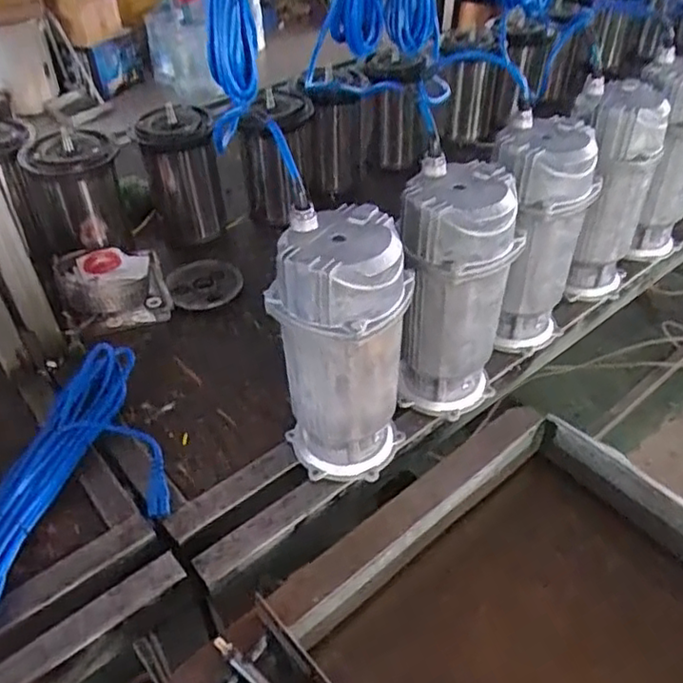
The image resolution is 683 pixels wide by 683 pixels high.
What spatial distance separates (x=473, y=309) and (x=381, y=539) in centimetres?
27.2

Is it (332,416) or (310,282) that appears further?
(332,416)

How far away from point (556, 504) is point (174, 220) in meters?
0.80

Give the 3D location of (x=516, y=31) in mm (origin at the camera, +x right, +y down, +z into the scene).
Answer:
(369, -654, 1355)

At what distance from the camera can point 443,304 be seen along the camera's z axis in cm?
70.1

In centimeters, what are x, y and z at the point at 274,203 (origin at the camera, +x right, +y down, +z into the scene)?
(-12.2, -25.3, 117.1)

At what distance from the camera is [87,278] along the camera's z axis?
988mm

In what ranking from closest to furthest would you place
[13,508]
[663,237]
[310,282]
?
[310,282], [13,508], [663,237]

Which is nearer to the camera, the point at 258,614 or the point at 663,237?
the point at 258,614

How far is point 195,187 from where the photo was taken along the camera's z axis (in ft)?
3.53

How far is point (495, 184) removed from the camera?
27.23 inches

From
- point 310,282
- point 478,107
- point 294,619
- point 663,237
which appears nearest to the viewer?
point 310,282

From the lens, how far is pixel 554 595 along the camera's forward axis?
776 millimetres

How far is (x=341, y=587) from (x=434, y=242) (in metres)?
0.37

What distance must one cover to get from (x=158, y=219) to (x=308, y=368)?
63.6 cm

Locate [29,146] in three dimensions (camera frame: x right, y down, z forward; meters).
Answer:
(-0.488, -0.305, 1.005)

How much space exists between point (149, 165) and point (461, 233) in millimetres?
691

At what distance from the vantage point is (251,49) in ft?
2.69

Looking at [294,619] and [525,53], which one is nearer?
[294,619]

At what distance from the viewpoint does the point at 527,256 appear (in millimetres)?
795

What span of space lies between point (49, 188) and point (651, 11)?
1.58 m

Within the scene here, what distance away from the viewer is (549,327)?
92.5cm

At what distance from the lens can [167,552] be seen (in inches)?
27.20
